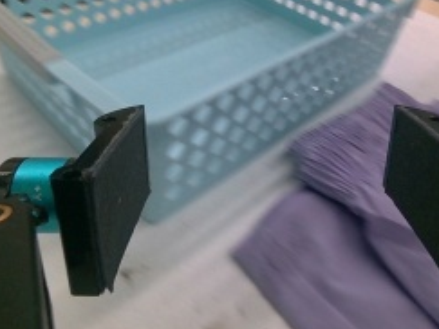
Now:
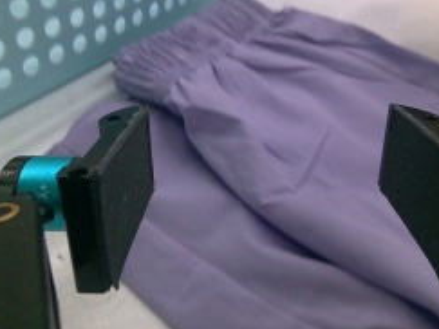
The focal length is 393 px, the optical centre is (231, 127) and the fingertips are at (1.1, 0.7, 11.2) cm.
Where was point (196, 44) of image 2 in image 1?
[365, 143]
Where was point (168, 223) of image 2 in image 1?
[358, 319]
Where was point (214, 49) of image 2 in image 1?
[379, 149]
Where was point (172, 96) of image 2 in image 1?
[358, 201]
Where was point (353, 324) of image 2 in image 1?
out of view
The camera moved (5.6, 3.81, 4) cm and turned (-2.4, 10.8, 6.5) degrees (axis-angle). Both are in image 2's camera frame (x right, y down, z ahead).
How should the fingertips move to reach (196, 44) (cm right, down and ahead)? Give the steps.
In image 1: (365, 143)
Lens distortion: small
With the camera's turn undone = (365, 143) rotated by (2.4, -10.8, -6.5) degrees = (287, 116)
Parallax in x = 287 - 196 = 91 px
Pixels from centre = 287 - 231 = 56 px
Depth = (focal length · move right - pixels from centre · move ahead) / parallax = (393 · 5.6 - 56 · 4) / 91 = (2200.8 - 224) / 91 = 1976.8 / 91 = 21.7 cm
Right of the camera = (x - centre x) · depth / focal length = (196 - 231) · 21.7 / 393 = -1.9 cm
Down from the camera = (y - centre y) · depth / focal length = (44 - 127) · 21.7 / 393 = -4.6 cm
From the fingertips = (right, down, depth) - fingertips = (-1.9, -4.6, 21.7) - (1.1, 0.7, 11.2) = (-3.0, -5.3, 10.5) cm
Between the fingers? no
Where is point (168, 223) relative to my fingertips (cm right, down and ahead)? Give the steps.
In image 1: (358, 319)
Lens distortion: small
With the camera's turn undone = (358, 319) rotated by (2.4, -10.8, -6.5) degrees = (297, 280)
Parallax in x = 297 - 168 = 129 px
Pixels from centre = 297 - 231 = 66 px
Depth = (focal length · move right - pixels from centre · move ahead) / parallax = (393 · 5.6 - 66 · 4) / 129 = (2200.8 - 264) / 129 = 1936.8 / 129 = 15.0 cm
Right of the camera = (x - centre x) · depth / focal length = (168 - 231) · 15.0 / 393 = -2.4 cm
Down from the camera = (y - centre y) · depth / focal length = (223 - 127) · 15.0 / 393 = 3.7 cm
From the fingertips = (right, down, depth) - fingertips = (-2.4, 3.7, 15.0) - (1.1, 0.7, 11.2) = (-3.5, 3.0, 3.8) cm
Between the fingers? no
